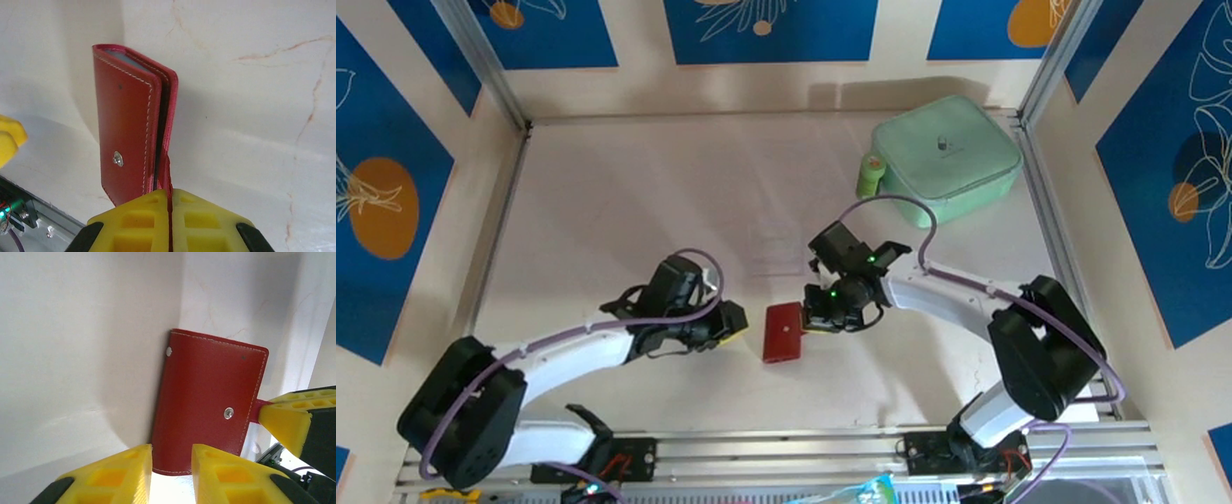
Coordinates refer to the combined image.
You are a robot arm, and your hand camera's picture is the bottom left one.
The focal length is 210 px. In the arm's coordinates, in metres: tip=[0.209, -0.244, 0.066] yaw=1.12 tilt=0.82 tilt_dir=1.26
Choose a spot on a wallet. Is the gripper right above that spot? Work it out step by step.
Wallet: at (210, 404)
Where the gripper would land: (112, 416)
Error right in the picture ~ 0.060 m
Error up in the picture ~ -0.004 m
Picture right, in the arm's axes = (cos(yaw), sin(yaw)) = (cos(1.12), sin(1.12)) = (0.436, 0.900)
Picture up, in the arm's axes = (-sin(yaw), cos(yaw)) = (-0.900, 0.436)
Move = error right * picture right + error up * picture up = 0.060 * (0.436, 0.900) + (-0.004) * (-0.900, 0.436) = (0.030, 0.052) m
New position = tip + move = (0.209, -0.244) + (0.030, 0.052) = (0.239, -0.192) m
Distance to move = sqrt(0.030**2 + 0.052**2) = 0.060 m
Lined up (within 0.02 m)? 0.060 >= 0.02, so no
